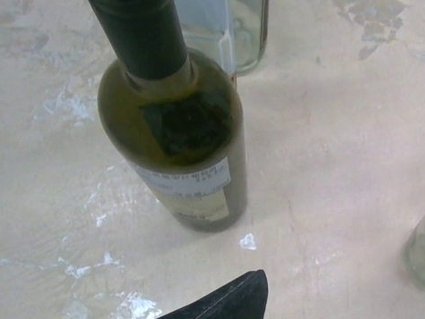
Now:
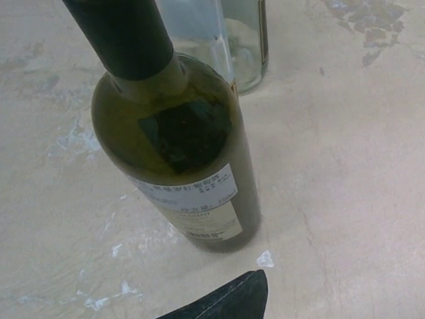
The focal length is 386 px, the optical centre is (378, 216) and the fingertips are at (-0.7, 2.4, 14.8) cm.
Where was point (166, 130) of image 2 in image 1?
[170, 123]
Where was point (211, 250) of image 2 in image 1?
[195, 229]
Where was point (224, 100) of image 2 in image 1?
[227, 97]
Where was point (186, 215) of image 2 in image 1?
[178, 199]
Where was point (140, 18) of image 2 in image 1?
[162, 29]
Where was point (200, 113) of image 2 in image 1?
[205, 111]
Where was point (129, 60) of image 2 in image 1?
[146, 62]
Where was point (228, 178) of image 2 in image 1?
[223, 169]
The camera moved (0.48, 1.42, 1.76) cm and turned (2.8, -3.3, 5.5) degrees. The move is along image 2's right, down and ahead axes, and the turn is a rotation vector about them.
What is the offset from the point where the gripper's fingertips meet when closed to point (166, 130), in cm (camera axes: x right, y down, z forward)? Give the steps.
Match in image 1: (170, 123)
Lens distortion: small
With the camera's turn undone = (170, 123) rotated by (-2.8, 3.3, -5.5) degrees = (193, 164)
Disparity in y = 164 − 130 = 34 px
Pixels from centre = 164 − 216 = -52 px
Depth = (focal length × move down − pixels from centre × move ahead) / disparity = (386 × 1.42 − (-52) × 1.76) / 34 = (548.12 − (-91.52)) / 34 = 639.64 / 34 = 18.8 cm
Right of the camera = (x − centre x) × depth / focal length = (166 − 378) × 18.8 / 386 = -10.3 cm
Down from the camera = (y − centre y) × depth / focal length = (130 − 216) × 18.8 / 386 = -4.2 cm
Offset = (right, down, depth) − fingertips = (-10.3, -4.2, 18.8) − (-0.7, 2.4, 14.8) = (-9.6, -6.6, 4.0) cm
Between the fingers? no
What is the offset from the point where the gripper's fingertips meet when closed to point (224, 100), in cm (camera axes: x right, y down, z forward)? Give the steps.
Match in image 1: (227, 97)
Lens distortion: small
With the camera's turn undone = (227, 97) rotated by (-2.8, 3.3, -5.5) degrees = (244, 133)
Disparity in y = 133 − 100 = 33 px
Pixels from centre = 133 − 216 = -83 px
Depth = (focal length × move down − pixels from centre × move ahead) / disparity = (386 × 1.42 − (-83) × 1.76) / 33 = (548.12 − (-146.08)) / 33 = 694.2 / 33 = 21.0 cm
Right of the camera = (x − centre x) × depth / focal length = (224 − 378) × 21.0 / 386 = -8.4 cm
Down from the camera = (y − centre y) × depth / focal length = (100 − 216) × 21.0 / 386 = -6.3 cm
Offset = (right, down, depth) − fingertips = (-8.4, -6.3, 21.0) − (-0.7, 2.4, 14.8) = (-7.7, -8.7, 6.2) cm
Between the fingers? no
